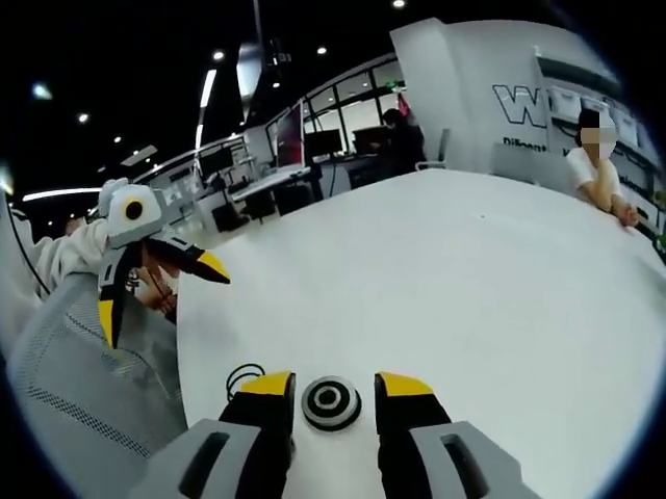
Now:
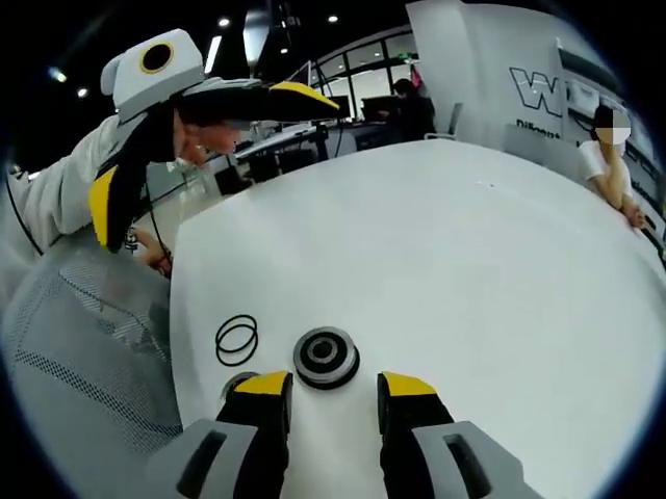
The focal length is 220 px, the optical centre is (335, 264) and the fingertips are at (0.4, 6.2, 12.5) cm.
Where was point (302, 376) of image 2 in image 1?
[309, 420]
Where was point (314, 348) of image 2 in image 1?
[320, 396]
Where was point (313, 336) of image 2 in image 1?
[319, 385]
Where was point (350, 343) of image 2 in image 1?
[351, 389]
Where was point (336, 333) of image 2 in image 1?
[339, 381]
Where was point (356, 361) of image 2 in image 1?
[358, 405]
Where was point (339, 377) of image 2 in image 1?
[343, 421]
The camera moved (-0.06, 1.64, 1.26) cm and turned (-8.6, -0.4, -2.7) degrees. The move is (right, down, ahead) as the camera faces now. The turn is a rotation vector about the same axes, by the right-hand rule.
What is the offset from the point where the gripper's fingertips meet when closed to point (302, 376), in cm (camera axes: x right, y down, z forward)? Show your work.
Match in image 1: (309, 420)
Lens distortion: too large to triangulate
Estimated depth: about 13.1 cm
Right of the camera: about -2.2 cm
Down from the camera: about 7.4 cm
Offset = (right, down, depth) - fingertips = (-2.2, 7.4, 13.1) - (0.4, 6.2, 12.5) = (-2.6, 1.2, 0.6) cm
Between the fingers? maybe
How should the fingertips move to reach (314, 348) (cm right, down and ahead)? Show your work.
Match in image 1: (320, 396)
Lens distortion: too large to triangulate
Estimated depth: about 13.7 cm
Right of the camera: about -1.4 cm
Down from the camera: about 5.5 cm
Offset = (right, down, depth) - fingertips = (-1.4, 5.5, 13.7) - (0.4, 6.2, 12.5) = (-1.8, -0.7, 1.2) cm
Between the fingers? maybe
